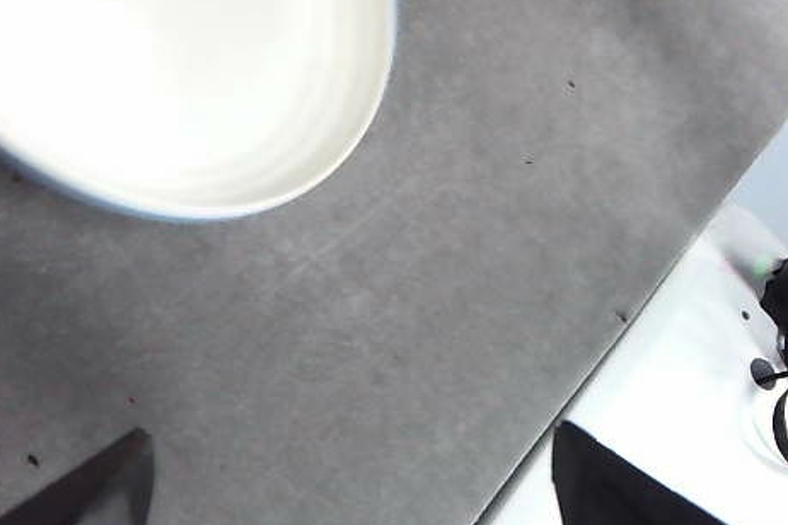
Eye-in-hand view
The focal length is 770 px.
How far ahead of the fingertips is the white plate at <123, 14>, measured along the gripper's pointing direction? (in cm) 23.8 cm
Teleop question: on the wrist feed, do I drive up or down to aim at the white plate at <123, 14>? Up
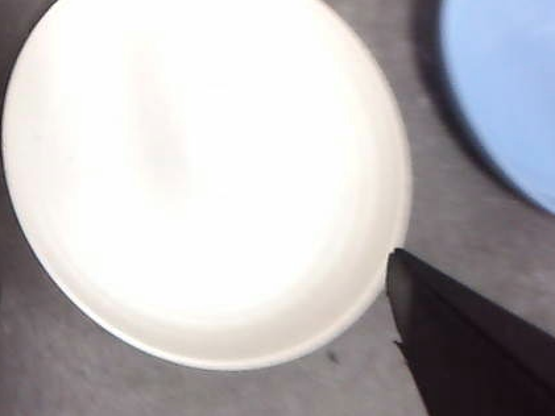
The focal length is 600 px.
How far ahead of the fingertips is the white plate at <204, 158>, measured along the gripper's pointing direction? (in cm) 17.7 cm
